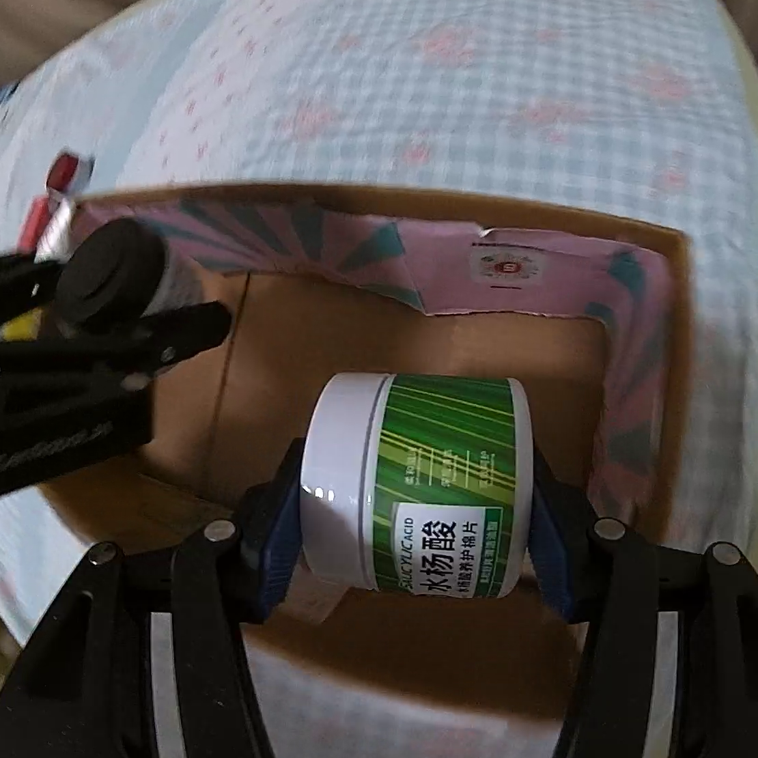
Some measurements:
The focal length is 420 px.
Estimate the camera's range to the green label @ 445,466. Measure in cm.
9.0 centimetres
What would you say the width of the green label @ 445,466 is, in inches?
1.2 inches
